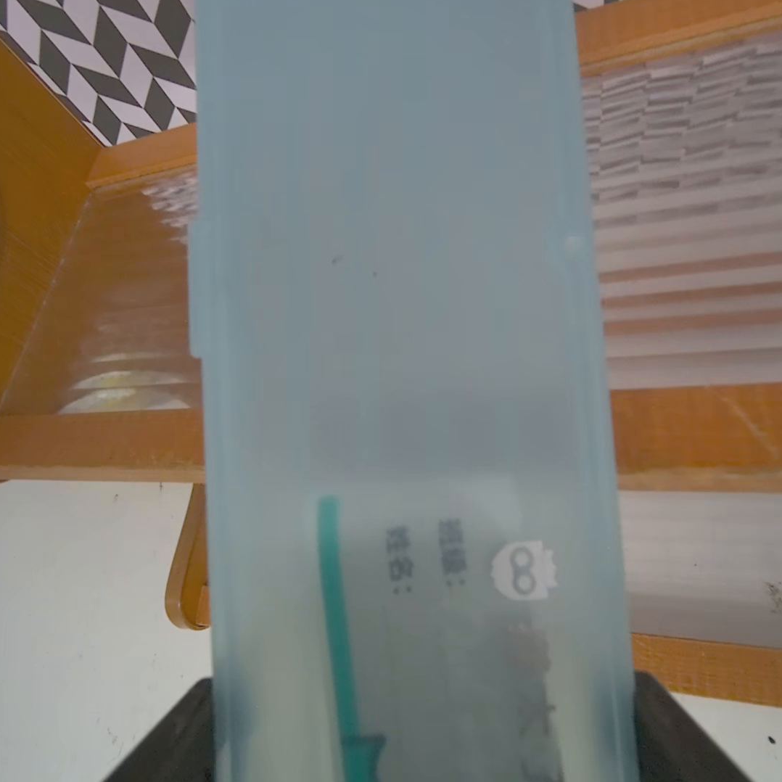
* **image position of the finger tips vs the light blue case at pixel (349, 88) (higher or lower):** lower
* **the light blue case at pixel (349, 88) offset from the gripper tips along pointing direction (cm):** 5
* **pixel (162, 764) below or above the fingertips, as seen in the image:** below
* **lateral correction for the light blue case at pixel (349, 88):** left
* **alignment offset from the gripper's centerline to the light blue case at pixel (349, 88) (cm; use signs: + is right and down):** -1, -10
